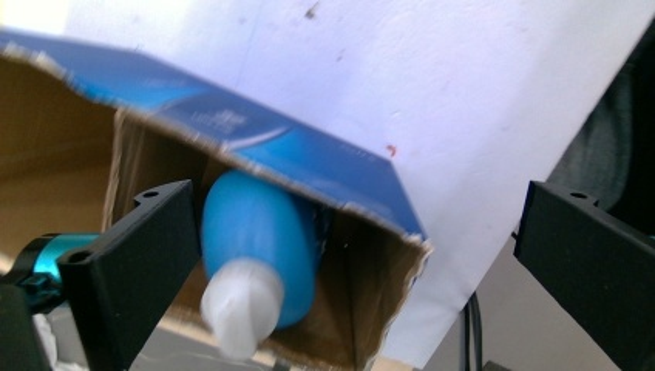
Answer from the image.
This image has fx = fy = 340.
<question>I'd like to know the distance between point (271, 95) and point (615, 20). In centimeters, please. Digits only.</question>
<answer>29.1</answer>
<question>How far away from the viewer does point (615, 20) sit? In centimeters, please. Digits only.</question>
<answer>27.1</answer>
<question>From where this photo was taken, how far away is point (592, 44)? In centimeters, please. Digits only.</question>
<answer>27.7</answer>
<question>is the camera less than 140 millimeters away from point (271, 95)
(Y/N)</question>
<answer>N</answer>
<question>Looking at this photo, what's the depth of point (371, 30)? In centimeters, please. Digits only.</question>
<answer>28.0</answer>
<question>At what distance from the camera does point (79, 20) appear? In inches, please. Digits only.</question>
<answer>11.3</answer>
